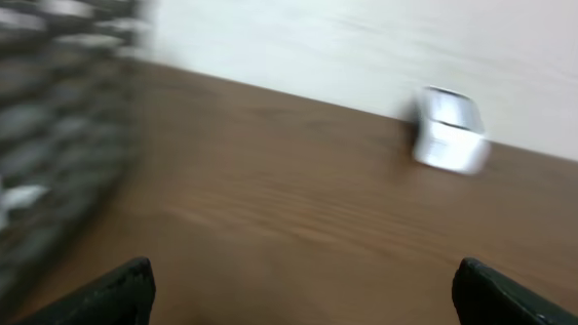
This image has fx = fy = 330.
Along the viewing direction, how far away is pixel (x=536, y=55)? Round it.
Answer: 54cm
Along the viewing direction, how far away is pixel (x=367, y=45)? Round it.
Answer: 56cm
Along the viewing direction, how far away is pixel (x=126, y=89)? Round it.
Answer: 28cm
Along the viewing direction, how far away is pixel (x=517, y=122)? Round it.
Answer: 61cm
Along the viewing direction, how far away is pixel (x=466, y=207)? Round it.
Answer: 43cm
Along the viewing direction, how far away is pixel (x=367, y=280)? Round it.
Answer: 30cm
